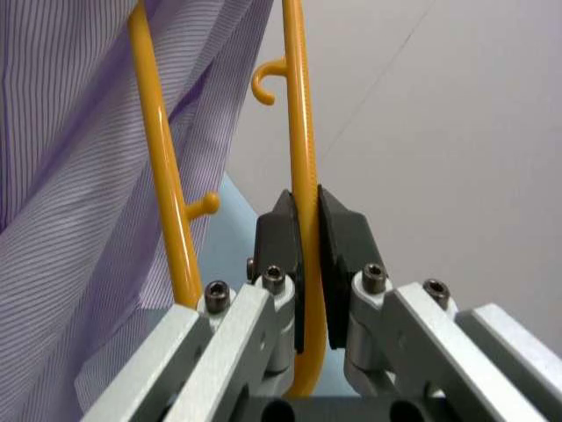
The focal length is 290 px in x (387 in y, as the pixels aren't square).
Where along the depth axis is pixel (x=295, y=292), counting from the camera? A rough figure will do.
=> 9 cm.
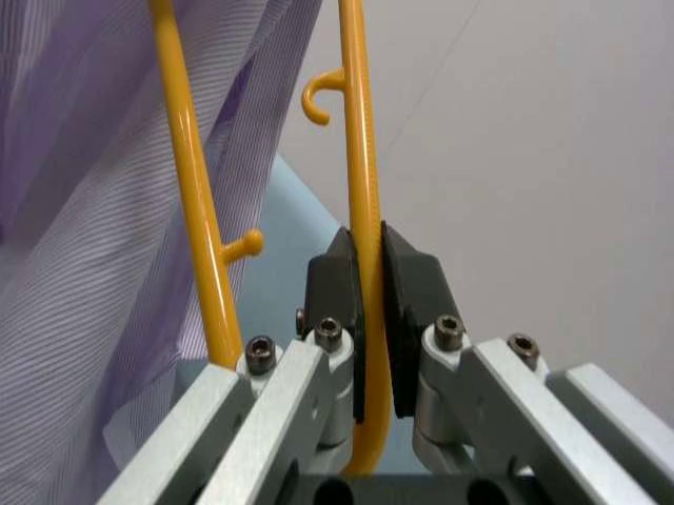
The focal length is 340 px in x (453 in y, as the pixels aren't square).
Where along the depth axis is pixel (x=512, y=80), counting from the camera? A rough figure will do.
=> 63 cm.
